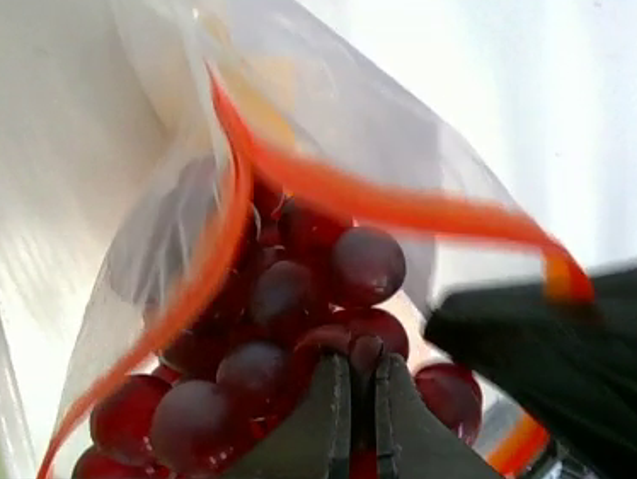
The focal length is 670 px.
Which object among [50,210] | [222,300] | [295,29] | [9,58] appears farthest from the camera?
[295,29]

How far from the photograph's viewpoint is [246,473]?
7.9 cm

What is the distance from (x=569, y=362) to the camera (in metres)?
0.145

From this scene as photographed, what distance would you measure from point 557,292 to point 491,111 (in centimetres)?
33.9

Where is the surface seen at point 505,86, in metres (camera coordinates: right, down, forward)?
(0.132, -0.108, 0.467)

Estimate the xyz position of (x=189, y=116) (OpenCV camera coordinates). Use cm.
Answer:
(-5.9, -5.7, 32.1)

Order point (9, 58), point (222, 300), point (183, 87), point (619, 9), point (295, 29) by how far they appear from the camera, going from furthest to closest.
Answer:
point (619, 9) > point (295, 29) > point (183, 87) > point (9, 58) > point (222, 300)

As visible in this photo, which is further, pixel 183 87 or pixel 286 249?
pixel 183 87

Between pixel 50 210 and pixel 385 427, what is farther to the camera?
pixel 50 210

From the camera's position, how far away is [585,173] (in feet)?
1.839

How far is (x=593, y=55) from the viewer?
530mm

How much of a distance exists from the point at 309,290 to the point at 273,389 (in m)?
0.025

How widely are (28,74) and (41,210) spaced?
2.19 inches

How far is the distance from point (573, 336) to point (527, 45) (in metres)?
0.384

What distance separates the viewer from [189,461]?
0.134m

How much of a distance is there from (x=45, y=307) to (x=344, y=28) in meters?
0.211

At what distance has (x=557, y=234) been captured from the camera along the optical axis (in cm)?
55.4

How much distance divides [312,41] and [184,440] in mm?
267

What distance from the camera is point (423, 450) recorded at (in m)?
0.085

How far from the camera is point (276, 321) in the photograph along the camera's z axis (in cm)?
15.2

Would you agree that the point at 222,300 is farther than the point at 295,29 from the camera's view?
No

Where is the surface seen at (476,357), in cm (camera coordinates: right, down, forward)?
(3.9, 2.9, 16.2)

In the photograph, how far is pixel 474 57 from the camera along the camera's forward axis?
1.449ft
